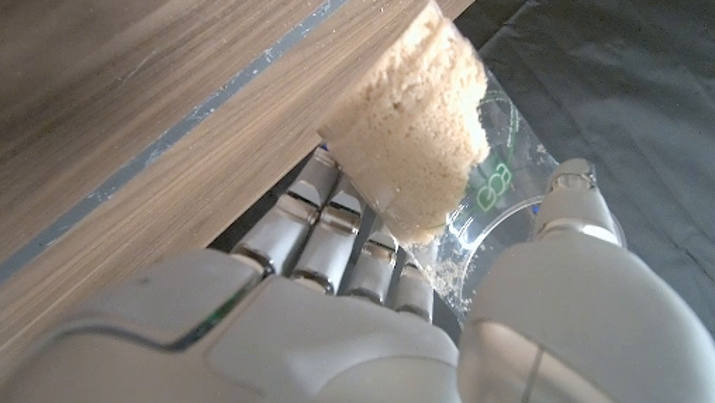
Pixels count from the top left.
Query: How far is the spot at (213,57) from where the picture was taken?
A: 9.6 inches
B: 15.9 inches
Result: A
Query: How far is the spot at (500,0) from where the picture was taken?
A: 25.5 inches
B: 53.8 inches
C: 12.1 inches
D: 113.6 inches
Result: A
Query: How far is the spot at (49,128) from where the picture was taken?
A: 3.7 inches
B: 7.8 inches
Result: B
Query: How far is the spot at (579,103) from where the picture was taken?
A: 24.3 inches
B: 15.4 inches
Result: A
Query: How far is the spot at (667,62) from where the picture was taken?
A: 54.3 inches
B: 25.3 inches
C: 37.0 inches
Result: B
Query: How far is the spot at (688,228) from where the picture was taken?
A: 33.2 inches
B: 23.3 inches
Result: B
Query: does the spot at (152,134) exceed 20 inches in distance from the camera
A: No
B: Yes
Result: A
